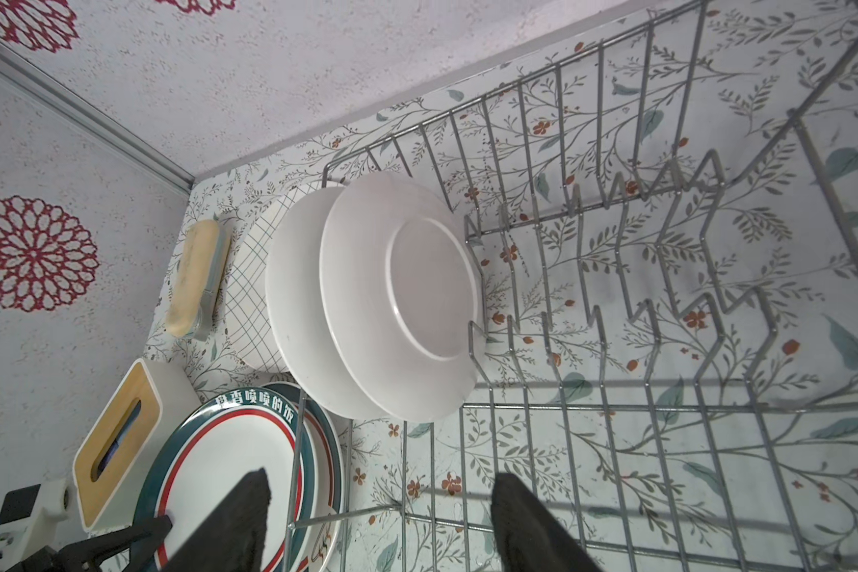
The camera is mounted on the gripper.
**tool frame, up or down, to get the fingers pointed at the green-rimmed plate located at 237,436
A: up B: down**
B

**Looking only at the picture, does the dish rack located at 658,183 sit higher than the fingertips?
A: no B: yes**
B

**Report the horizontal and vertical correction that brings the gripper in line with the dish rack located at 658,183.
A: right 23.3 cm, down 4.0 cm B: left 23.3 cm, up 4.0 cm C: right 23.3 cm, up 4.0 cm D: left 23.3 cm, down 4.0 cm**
C

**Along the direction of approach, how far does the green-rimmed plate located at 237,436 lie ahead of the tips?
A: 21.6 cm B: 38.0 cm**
A

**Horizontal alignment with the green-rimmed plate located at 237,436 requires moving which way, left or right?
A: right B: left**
B

